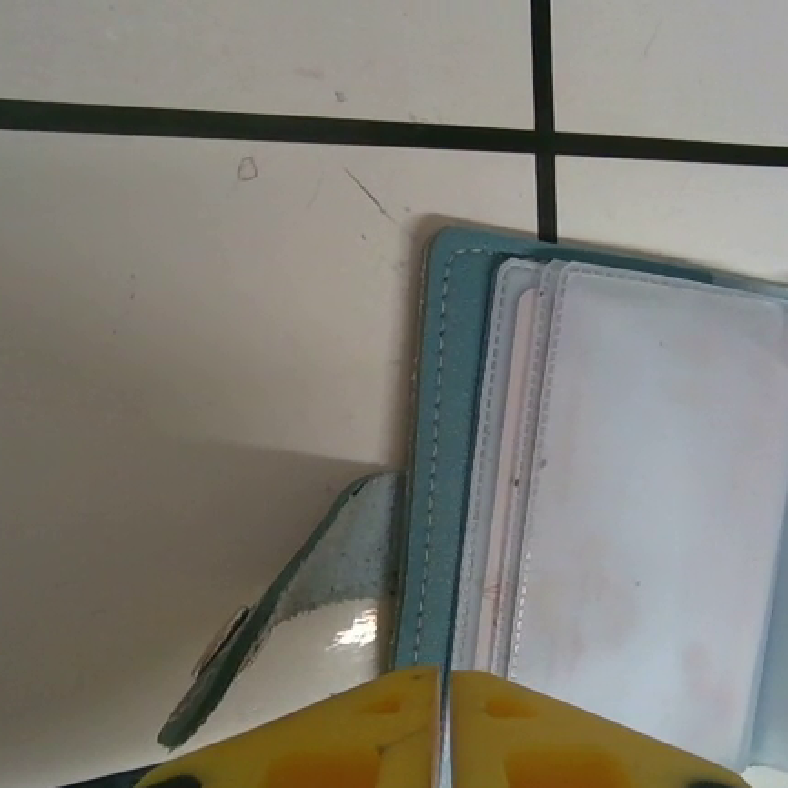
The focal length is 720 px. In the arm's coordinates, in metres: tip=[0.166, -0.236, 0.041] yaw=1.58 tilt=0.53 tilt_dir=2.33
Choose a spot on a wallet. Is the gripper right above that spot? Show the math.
Wallet: at (716, 501)
Where the gripper would land: (367, 620)
Gap right in the picture ≈ 0.069 m
Gap up in the picture ≈ 0.017 m
Picture right, in the arm's axes = (cos(yaw), sin(yaw)) = (cos(1.58), sin(1.58)) = (-0.009, 1.000)
Picture up, in the arm's axes = (-sin(yaw), cos(yaw)) = (-1.000, -0.009)
Move = gap right × picture right + gap up × picture up = 0.069 × (-0.009, 1.000) + 0.017 × (-1.000, -0.009) = (-0.018, 0.069) m
Target = tip + move = (0.166, -0.236) + (-0.018, 0.069) = (0.148, -0.167) m
Distance to move = √((-0.018)² + 0.069²) = 0.071 m
Lined up (within 0.02 m)? 0.071 ≥ 0.02, so no
